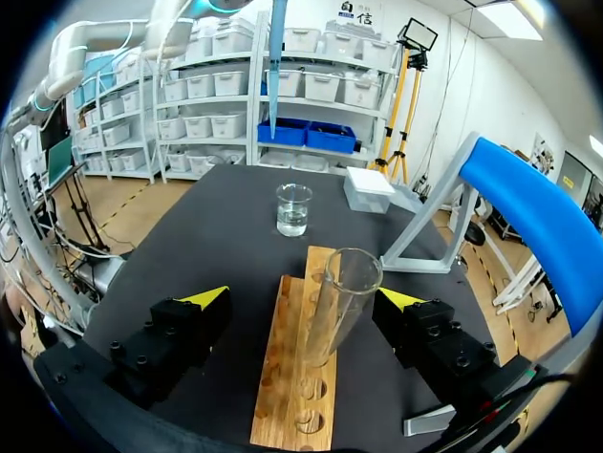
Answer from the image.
<question>Taking depth into account, what's the distance between the surface at 261,102 and the surface at 312,240? Give it in metres. Digits only.</question>
<answer>1.708</answer>
<question>Taking depth into account, what's the distance between the surface at 300,115 and the surface at 223,227? Give it in metres. Digits only.</question>
<answer>2.025</answer>
<question>Taking depth into account, what's the distance between the surface at 280,209 and the surface at 216,131? Give it in metres. Digits only.</question>
<answer>1.732</answer>
<question>the surface at 223,227 vs the surface at 261,102, which is further away</question>
<answer>surface at 261,102</answer>
<question>The surface at 300,115 vs the surface at 280,209: is the first one nearer the camera?</question>
<answer>No.</answer>
<question>How far into the scene is the surface at 312,240, counting from the camera? Give it in metres. Digits only.</question>
<answer>0.387</answer>
<question>is the surface at 326,196 more distant from the lens than the surface at 216,131</question>
<answer>No.</answer>
